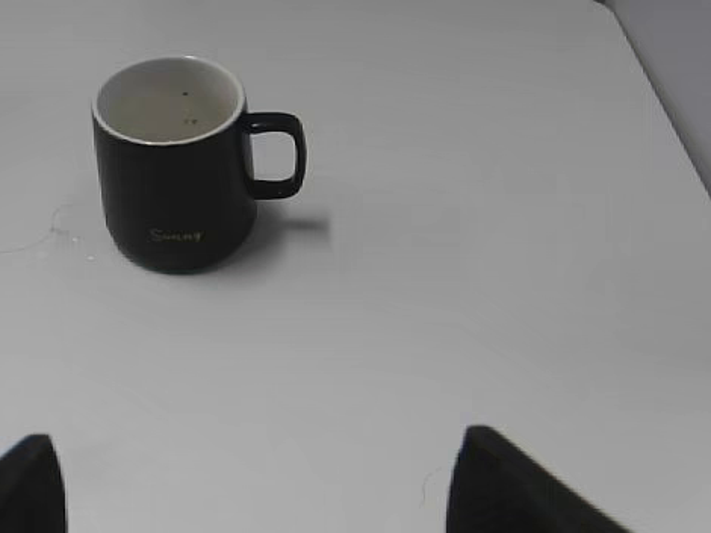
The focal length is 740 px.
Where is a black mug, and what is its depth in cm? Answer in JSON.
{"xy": [173, 161], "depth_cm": 36.8}
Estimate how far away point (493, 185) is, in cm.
47.4
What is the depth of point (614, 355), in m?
0.392
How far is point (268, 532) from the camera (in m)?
0.330
